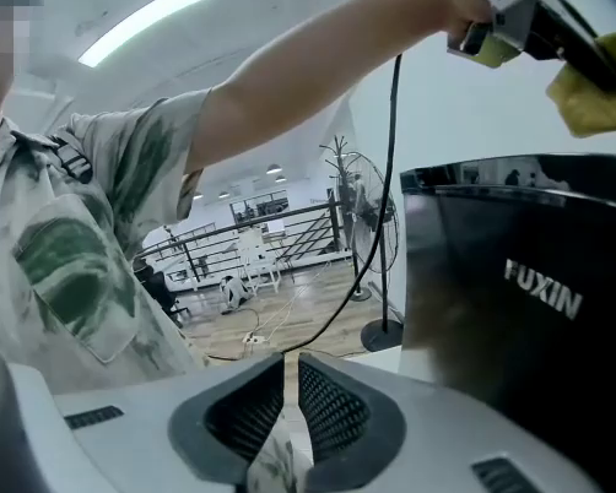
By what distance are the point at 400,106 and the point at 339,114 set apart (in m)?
1.657

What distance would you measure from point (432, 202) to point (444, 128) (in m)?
0.980

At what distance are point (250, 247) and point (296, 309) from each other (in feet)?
3.814

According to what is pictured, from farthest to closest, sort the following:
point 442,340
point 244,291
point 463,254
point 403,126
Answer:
1. point 244,291
2. point 403,126
3. point 442,340
4. point 463,254

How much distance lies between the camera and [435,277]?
19.8 cm

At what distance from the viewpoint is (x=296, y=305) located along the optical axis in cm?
224.8

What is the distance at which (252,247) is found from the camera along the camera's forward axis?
2684 millimetres

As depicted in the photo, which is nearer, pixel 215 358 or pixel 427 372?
pixel 427 372

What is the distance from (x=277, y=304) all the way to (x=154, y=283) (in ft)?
6.093

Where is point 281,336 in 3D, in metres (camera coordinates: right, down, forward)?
(-0.260, 0.916, 1.741)

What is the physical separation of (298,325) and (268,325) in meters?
0.362

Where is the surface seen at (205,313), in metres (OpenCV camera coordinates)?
(-1.499, 0.969, 2.377)

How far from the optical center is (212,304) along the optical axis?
2576 millimetres

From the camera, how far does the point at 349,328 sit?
171.8 centimetres

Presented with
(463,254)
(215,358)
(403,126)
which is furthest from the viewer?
(215,358)

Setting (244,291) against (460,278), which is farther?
(244,291)

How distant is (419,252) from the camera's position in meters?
0.233

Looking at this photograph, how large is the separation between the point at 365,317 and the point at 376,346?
1.489ft

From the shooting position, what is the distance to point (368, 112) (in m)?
1.487

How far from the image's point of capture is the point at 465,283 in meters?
0.142

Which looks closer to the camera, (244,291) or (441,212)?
(441,212)

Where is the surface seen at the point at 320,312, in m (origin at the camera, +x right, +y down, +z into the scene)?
(0.156, 0.751, 2.053)

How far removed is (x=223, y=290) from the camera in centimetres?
239.6
